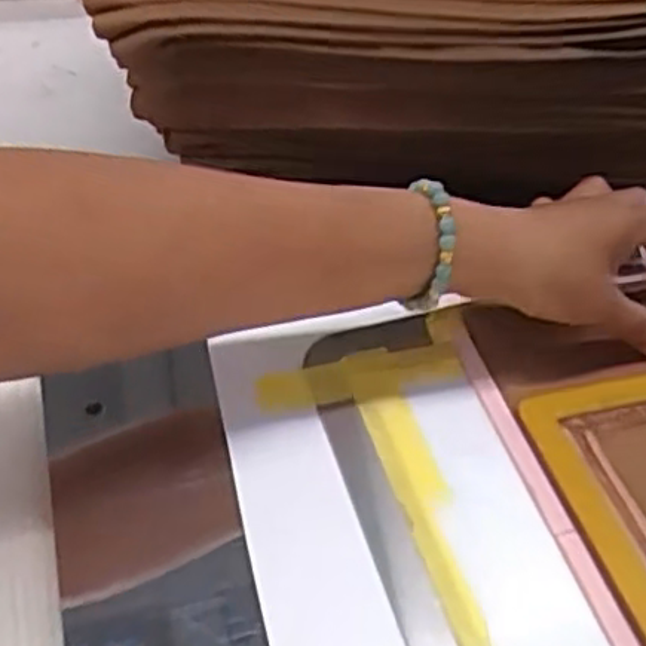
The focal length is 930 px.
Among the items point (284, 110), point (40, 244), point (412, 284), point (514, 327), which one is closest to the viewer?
point (40, 244)

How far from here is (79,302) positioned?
0.337 metres

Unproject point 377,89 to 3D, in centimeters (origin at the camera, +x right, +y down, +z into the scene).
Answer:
(3.1, -13.2, 52.2)

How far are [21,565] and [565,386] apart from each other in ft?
0.814

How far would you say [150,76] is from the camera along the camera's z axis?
0.525 m

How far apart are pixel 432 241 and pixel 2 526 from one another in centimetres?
21.1

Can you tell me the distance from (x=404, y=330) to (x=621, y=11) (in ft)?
0.707

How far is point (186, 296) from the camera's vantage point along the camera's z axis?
35.9cm

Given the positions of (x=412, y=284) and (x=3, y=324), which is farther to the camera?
(x=412, y=284)

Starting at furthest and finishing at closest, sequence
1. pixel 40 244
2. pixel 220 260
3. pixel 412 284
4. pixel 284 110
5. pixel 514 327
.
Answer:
pixel 284 110
pixel 514 327
pixel 412 284
pixel 220 260
pixel 40 244

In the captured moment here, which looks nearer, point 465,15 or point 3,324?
point 3,324

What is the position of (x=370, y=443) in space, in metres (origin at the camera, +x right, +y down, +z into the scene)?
(0.021, 0.053, 0.411)

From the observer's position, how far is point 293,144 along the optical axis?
0.544m

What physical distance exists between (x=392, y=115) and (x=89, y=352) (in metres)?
0.250

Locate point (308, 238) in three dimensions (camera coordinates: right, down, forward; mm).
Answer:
(-6, -34, 377)

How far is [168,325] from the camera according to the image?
0.365m

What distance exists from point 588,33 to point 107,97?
1.119 ft

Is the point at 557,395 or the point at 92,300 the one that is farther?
the point at 557,395

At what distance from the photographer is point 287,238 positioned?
14.65 inches

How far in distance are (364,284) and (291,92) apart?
16.3 centimetres

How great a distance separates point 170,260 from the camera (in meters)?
0.347

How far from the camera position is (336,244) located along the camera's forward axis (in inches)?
15.07

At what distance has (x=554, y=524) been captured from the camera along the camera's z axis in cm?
38.0
